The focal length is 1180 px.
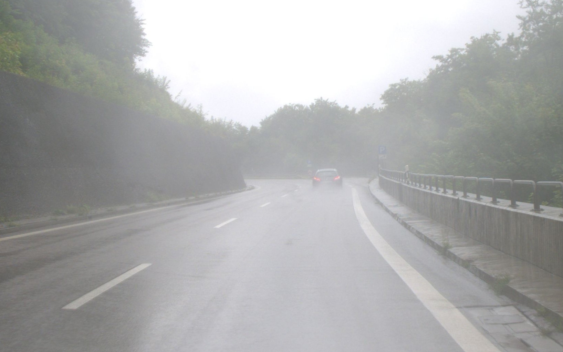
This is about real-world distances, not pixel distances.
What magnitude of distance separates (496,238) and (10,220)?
49.0ft

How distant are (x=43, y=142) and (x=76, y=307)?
24784mm

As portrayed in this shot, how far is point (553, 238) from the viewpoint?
1462cm

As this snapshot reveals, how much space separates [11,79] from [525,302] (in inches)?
1025

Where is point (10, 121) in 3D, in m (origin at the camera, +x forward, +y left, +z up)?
(33.88, 7.77, 1.55)

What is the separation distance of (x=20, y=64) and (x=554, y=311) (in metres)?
30.0

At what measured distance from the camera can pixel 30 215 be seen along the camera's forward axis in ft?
106

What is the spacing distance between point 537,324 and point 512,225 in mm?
6391

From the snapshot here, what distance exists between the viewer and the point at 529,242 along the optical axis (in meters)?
16.5

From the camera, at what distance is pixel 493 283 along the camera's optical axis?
1515cm

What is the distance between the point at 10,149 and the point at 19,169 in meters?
0.61

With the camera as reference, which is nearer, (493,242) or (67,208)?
(493,242)

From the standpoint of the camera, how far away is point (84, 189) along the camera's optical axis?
1591 inches

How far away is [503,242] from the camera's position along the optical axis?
1932cm

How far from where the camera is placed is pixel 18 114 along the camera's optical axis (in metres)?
35.0

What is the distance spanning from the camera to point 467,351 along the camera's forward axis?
9.75m

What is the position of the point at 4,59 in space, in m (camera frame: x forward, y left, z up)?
(38.54, 9.03, 3.79)

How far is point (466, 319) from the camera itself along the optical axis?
11.7 meters

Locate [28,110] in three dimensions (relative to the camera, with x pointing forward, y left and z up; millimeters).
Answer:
(36554, 7852, 2008)

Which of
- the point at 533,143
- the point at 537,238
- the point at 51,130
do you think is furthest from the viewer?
the point at 533,143

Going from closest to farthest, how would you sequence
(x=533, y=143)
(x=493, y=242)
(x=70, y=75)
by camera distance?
(x=493, y=242) < (x=533, y=143) < (x=70, y=75)

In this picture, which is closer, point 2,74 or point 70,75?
point 2,74

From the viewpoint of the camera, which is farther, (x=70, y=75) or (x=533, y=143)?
(x=70, y=75)
